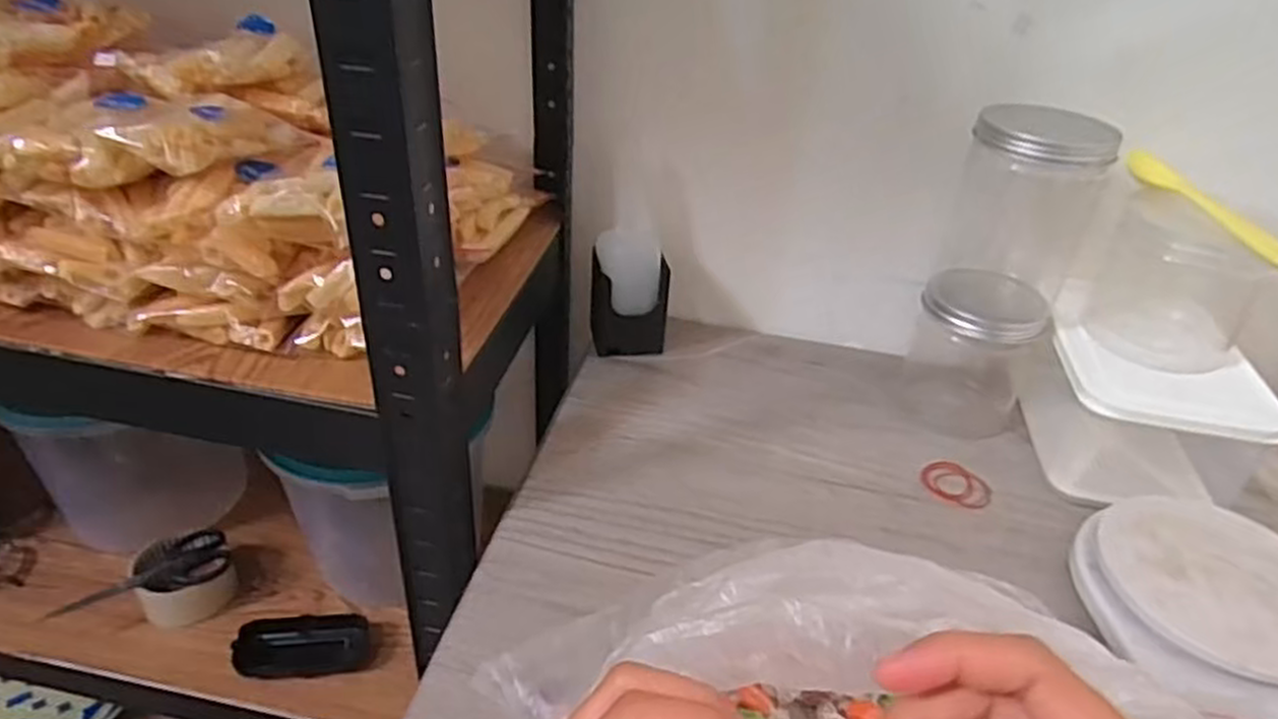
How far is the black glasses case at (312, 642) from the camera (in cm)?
72.7
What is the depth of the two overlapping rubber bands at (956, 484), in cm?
57.1
